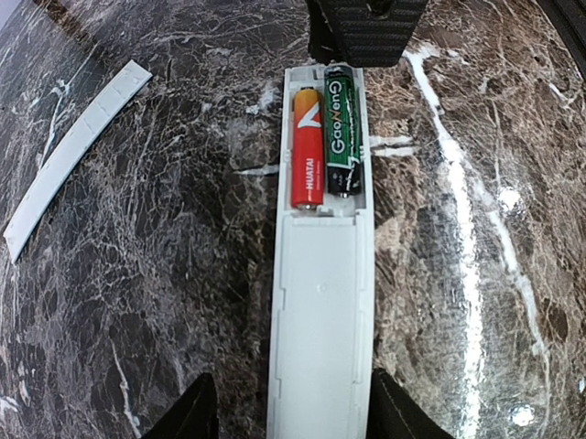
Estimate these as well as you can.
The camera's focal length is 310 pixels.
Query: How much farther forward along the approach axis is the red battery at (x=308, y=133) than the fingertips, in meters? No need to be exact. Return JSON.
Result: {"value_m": 0.04}
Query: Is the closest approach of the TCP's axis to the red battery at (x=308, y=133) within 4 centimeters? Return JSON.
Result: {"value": false}
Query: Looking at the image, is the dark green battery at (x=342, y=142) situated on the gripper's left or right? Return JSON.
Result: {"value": "right"}
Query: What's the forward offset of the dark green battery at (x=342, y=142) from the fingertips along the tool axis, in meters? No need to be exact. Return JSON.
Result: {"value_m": 0.03}
